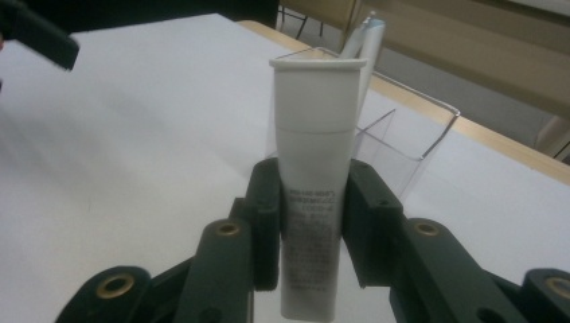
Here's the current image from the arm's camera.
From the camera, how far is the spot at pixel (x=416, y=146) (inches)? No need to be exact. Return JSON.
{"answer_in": 9}

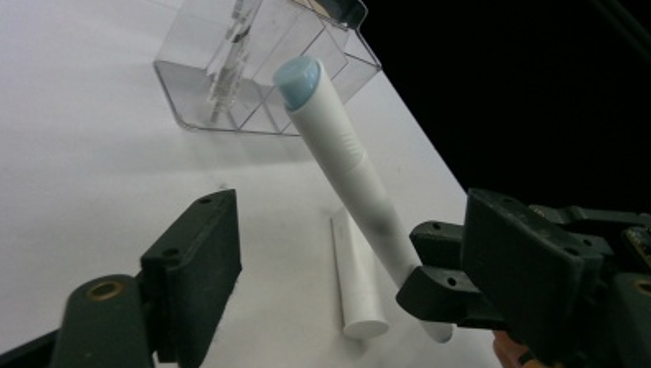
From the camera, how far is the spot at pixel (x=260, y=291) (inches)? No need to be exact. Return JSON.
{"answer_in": 8}

